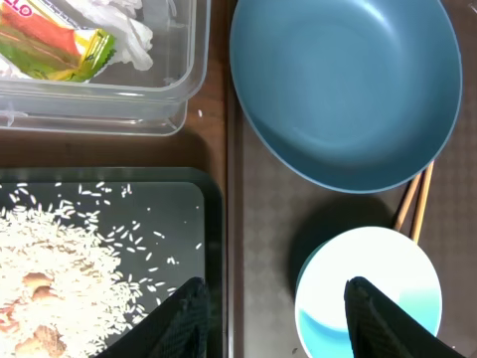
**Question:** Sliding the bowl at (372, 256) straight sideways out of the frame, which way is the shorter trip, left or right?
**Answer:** right

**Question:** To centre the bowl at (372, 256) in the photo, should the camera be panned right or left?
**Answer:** right

